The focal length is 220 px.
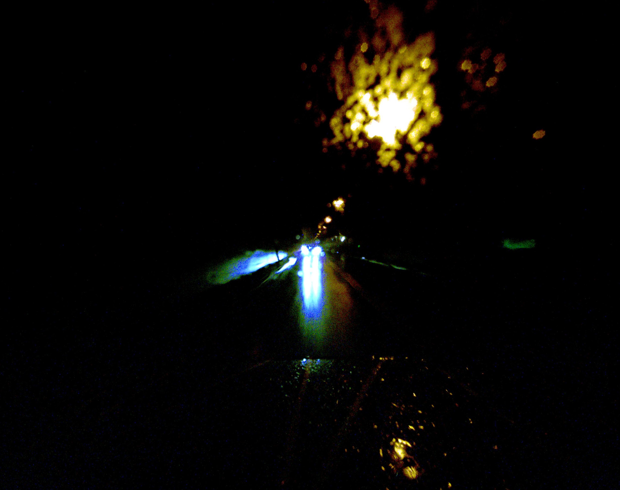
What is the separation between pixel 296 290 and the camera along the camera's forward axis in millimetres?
8278

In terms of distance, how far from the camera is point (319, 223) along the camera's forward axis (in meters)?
33.2

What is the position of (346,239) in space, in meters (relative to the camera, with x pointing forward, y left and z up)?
(43.79, -7.20, 1.66)

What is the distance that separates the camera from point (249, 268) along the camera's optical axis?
1184 cm

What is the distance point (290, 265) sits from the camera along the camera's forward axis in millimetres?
18580

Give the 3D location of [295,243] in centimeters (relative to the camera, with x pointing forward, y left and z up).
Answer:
(4555, 333, 79)

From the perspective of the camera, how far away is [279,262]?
20563 mm

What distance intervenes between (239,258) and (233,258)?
100 centimetres

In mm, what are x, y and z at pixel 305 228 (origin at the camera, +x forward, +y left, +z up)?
(42916, 1098, 3745)

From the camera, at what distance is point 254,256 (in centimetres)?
1329

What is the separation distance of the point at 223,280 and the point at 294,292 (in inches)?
108

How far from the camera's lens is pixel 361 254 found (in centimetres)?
3106

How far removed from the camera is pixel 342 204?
1681cm

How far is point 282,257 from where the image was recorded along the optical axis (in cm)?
2436
